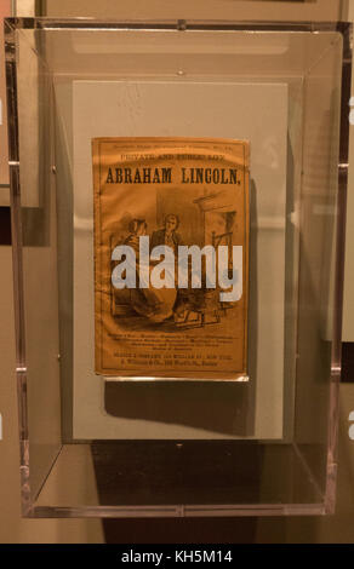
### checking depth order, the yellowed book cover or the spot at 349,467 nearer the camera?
the yellowed book cover

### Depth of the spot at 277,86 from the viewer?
548 millimeters

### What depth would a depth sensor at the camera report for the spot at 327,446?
541 millimeters

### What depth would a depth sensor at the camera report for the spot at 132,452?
576 millimeters

